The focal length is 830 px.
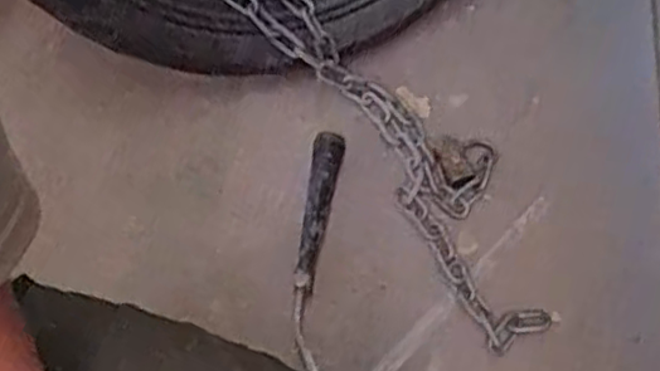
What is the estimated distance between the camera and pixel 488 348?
0.649 metres

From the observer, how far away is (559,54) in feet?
2.562

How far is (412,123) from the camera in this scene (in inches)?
29.14

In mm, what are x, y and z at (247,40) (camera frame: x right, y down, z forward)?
(-75, -131, 750)

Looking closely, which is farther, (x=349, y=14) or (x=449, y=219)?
(x=349, y=14)

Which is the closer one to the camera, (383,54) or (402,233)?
(402,233)

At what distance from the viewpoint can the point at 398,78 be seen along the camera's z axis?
82.0 centimetres

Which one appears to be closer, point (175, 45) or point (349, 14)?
point (175, 45)

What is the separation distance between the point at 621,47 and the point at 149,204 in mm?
451

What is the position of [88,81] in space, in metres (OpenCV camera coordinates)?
(-0.212, -0.092, 0.732)

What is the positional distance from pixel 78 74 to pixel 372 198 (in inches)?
11.00

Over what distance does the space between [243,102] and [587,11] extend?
0.314 m

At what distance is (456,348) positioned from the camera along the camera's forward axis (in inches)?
25.71

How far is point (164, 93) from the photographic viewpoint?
0.743 m

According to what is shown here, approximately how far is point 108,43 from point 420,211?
31.2 cm

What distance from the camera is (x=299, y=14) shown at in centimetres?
73.4

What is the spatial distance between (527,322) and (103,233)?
1.260 feet

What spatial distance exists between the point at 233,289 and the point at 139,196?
0.126m

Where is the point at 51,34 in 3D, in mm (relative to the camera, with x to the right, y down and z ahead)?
(-236, -128, 704)

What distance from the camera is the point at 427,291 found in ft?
2.219

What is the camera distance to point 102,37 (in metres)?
0.730
